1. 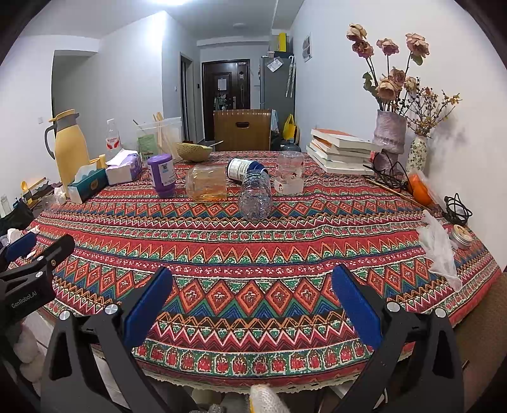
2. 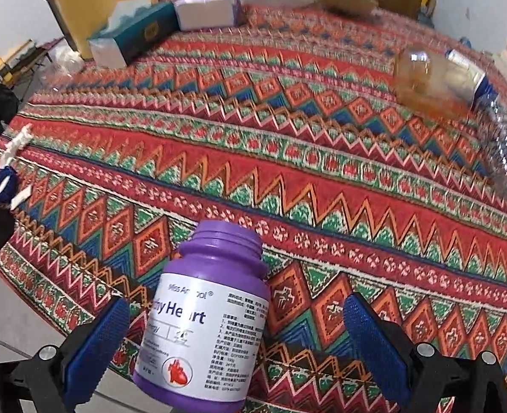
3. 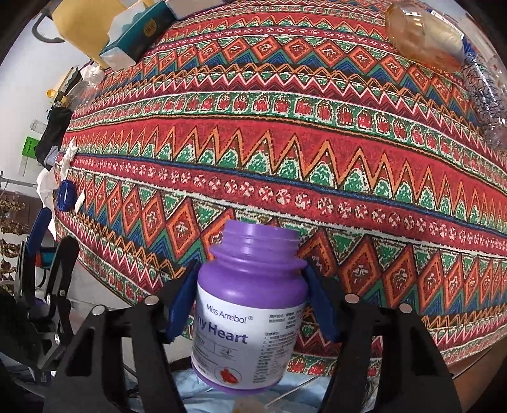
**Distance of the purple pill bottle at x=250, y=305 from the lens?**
About 7.5 centimetres.

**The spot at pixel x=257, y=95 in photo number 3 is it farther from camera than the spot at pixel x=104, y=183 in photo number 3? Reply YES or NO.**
NO.

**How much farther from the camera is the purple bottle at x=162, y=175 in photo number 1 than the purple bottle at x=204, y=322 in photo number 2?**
30.1 centimetres.

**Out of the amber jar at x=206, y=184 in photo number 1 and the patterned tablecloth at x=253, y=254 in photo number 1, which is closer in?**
The patterned tablecloth.

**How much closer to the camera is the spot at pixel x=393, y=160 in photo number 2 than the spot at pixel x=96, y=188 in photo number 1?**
25.8 centimetres.

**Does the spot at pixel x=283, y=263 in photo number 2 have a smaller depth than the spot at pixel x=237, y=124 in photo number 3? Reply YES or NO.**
NO.

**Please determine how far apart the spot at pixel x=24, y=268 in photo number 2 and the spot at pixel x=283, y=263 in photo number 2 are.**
About 24.9 centimetres.

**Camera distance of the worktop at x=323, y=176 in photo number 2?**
About 21.2 centimetres.

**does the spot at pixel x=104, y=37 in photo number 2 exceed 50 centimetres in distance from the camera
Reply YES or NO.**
NO.

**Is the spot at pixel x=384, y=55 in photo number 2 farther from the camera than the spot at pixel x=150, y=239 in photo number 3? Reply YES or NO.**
YES.

